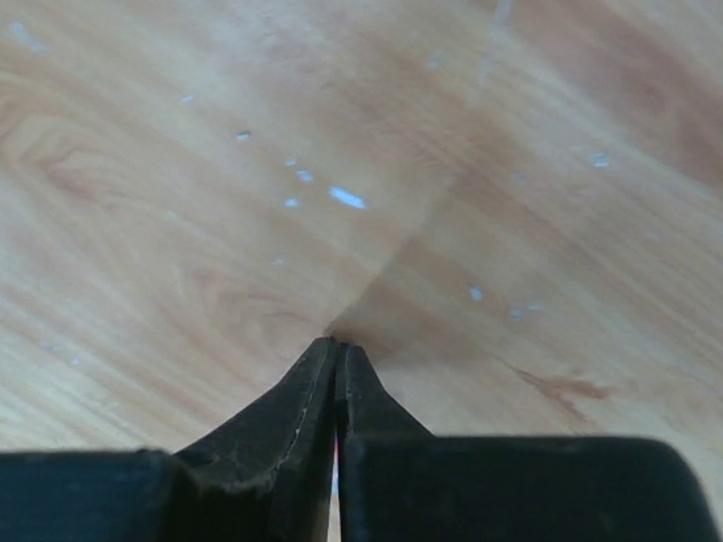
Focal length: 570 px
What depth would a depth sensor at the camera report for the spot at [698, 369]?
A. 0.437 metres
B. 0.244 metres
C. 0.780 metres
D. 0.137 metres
D

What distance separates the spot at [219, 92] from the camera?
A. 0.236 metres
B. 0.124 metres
B

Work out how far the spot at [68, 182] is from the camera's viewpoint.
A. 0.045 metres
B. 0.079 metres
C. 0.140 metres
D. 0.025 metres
C

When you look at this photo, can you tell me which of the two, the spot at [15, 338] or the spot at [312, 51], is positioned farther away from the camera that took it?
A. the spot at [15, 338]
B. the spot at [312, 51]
A

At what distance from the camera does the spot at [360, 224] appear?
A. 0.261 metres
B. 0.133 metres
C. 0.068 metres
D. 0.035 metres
B

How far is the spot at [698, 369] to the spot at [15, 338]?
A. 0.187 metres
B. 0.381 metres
A

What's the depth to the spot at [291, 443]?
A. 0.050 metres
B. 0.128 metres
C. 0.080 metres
C

